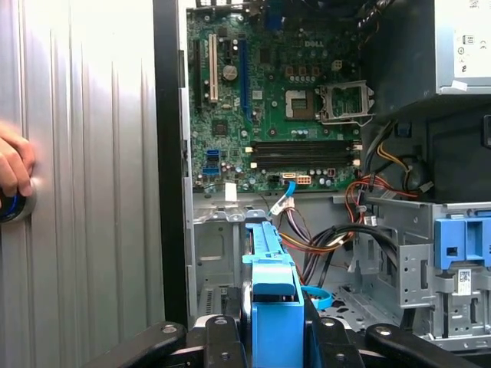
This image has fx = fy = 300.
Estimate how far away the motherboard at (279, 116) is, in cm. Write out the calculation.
True size ~ 21.7 cm
Edge pixels: (278, 29), (281, 187)
Apparent size = sqrt((281 - 278)**2 + (187 - 29)**2) = 158 px
Distance from the camera = focal length * true size / apparent size = 300 * 21.7 / 158 = 41.2 cm
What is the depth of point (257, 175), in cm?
41.5
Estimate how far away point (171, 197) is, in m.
0.251
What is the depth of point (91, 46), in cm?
41.2
